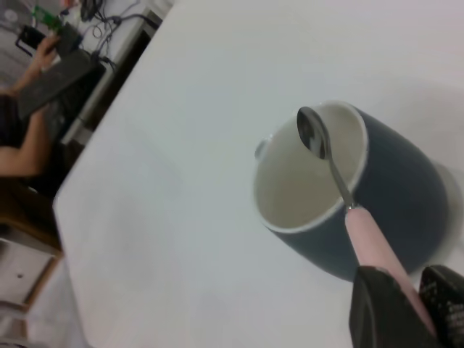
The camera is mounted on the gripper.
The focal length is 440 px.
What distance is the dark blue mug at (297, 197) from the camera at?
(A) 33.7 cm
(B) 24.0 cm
B
